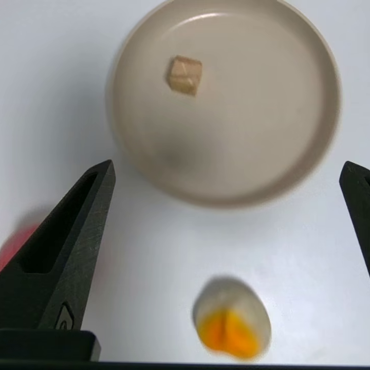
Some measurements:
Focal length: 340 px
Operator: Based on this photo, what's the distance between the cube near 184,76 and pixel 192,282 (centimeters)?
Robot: about 19.8 cm
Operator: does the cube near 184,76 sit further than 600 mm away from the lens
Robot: no
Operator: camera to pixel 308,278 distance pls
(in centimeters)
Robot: about 32.1 cm
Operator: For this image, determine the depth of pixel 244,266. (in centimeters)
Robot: about 32.4 cm
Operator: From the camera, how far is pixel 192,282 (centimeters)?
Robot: about 32.3 cm
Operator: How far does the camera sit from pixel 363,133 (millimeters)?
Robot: about 340 mm
